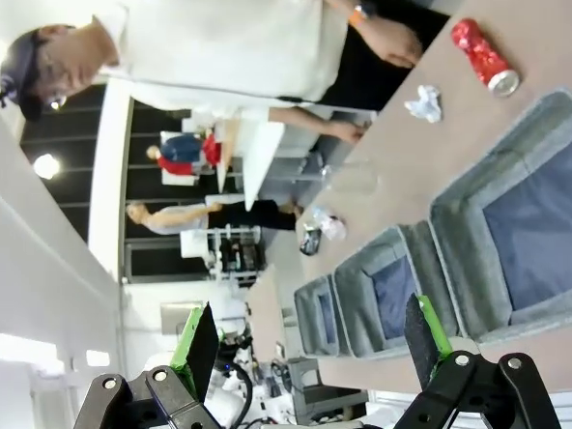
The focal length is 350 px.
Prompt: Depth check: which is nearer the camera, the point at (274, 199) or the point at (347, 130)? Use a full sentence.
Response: Comparing how far the point at (274, 199) and the point at (347, 130) are from the camera, the nearer is the point at (347, 130).

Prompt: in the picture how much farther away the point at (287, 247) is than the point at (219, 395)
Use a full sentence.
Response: Along the optical axis, the point at (287, 247) lies beyond the point at (219, 395) by 3152mm.

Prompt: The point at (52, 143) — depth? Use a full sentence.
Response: The point at (52, 143) appears at a camera distance of 4557mm.

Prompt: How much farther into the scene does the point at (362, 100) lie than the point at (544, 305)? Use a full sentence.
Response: The depth of the point at (362, 100) exceeds that of the point at (544, 305) by 562mm.

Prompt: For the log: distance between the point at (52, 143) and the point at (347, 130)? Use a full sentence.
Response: Measured in 3D, the distance from the point at (52, 143) to the point at (347, 130) is 5265mm.

